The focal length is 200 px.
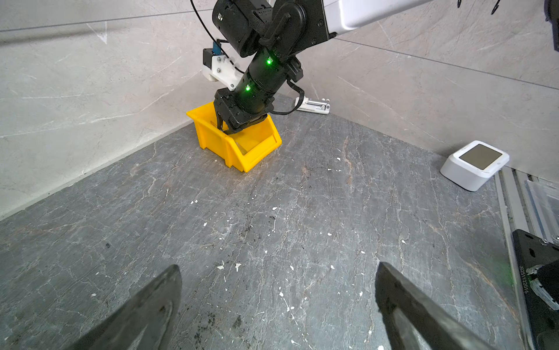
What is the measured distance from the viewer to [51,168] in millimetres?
369

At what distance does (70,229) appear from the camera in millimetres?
325

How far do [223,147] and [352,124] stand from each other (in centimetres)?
40.3

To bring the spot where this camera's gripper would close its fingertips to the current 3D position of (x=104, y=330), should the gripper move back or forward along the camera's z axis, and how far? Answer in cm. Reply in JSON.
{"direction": "back", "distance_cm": 3.5}

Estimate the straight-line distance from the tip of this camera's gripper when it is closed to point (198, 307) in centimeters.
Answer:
23.0

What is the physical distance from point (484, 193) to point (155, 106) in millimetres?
790

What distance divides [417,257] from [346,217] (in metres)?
0.121

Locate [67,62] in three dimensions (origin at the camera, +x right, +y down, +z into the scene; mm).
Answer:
(-369, -172, 340)

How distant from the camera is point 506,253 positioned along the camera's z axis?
1.090ft

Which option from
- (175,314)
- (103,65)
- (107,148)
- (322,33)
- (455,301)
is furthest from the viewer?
(107,148)

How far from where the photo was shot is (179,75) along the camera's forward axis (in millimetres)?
518

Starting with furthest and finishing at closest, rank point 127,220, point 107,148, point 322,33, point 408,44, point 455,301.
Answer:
point 408,44
point 107,148
point 127,220
point 455,301
point 322,33

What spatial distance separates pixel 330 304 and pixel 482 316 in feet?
0.684

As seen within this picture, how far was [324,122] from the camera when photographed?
608 millimetres

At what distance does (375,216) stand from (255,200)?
9.14 inches

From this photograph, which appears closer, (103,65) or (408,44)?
(103,65)

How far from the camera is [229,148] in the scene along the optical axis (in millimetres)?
402

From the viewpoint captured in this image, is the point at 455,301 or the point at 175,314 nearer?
the point at 175,314

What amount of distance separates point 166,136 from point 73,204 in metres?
0.228

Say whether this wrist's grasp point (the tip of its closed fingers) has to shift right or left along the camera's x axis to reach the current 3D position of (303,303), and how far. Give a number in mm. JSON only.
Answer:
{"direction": "right", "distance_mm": 33}

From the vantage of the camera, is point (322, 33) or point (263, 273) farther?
point (263, 273)

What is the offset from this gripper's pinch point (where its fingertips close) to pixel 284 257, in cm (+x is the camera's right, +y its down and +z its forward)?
(0.9, 8.1, 21.5)

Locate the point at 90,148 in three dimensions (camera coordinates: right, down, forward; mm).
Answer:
(-397, -39, 411)

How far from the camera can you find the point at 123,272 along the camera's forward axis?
283 millimetres

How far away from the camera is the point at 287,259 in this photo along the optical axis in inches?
12.12

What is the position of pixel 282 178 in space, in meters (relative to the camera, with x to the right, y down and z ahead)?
(0.007, 0.021, 0.429)

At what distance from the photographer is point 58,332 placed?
234 millimetres
